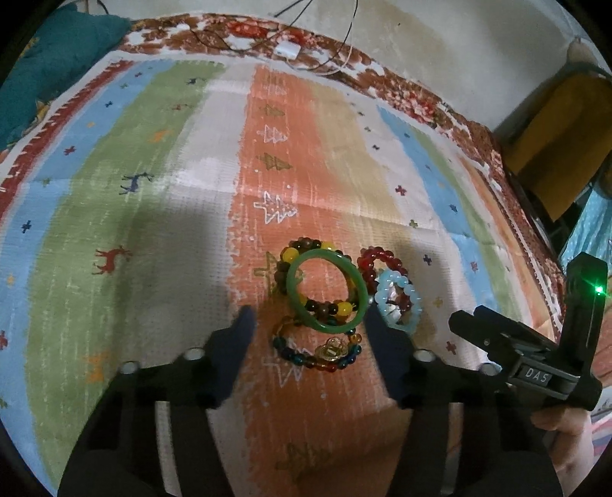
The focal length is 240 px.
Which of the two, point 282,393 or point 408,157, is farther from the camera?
point 408,157

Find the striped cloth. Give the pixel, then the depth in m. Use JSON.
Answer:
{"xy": [153, 161], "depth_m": 0.191}

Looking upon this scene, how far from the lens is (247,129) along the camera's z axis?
0.270 m

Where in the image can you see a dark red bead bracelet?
[376,255]

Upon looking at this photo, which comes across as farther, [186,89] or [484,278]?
[484,278]

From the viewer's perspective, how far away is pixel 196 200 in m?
0.191

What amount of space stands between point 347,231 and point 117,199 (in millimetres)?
234

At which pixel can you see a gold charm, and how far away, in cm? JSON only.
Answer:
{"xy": [318, 350], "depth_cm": 17.0}

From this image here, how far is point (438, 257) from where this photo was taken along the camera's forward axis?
0.951 ft

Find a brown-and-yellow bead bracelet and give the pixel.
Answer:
[302, 249]

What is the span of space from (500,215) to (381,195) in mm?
608

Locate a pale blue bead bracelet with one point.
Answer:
[400, 302]

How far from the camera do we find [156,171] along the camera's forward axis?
187mm

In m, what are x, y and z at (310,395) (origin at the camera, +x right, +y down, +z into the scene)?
(0.000, 0.104, 0.148)

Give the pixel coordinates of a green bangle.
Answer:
(326, 291)

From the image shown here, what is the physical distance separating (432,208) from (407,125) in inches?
13.84

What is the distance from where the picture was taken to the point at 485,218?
47.8 centimetres

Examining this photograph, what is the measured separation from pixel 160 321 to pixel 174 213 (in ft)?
0.307

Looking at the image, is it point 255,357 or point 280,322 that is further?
point 280,322

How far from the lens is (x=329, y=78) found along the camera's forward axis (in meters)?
0.494

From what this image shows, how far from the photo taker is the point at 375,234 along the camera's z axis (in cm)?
26.2

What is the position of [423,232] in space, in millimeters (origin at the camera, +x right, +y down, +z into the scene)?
(159, -28, 303)

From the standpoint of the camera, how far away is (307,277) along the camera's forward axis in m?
0.199
